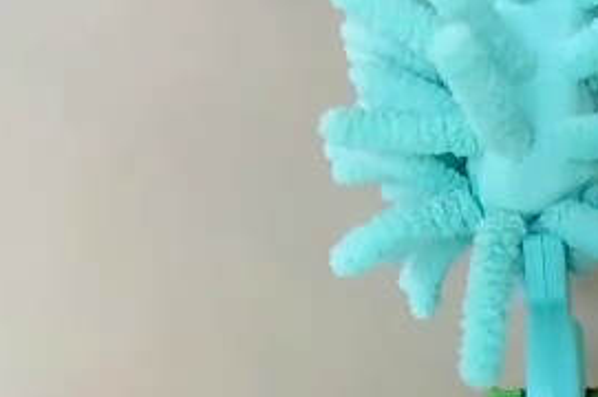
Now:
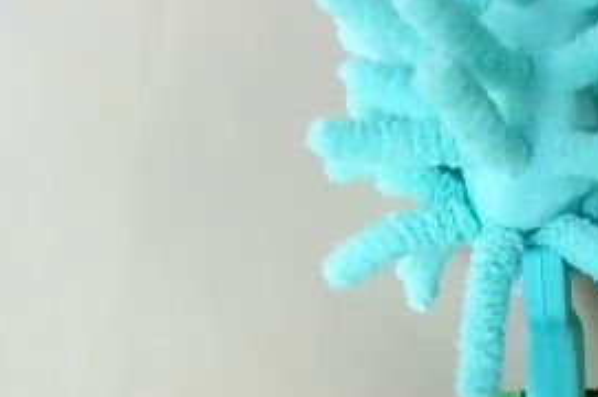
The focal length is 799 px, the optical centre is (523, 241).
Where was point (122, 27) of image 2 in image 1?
out of view
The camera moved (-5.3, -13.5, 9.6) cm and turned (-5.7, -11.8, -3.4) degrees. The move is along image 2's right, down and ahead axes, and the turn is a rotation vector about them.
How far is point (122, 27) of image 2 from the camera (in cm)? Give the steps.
Match in image 1: out of view, so can't triangulate
Depth by eye ≈ 25.7 cm
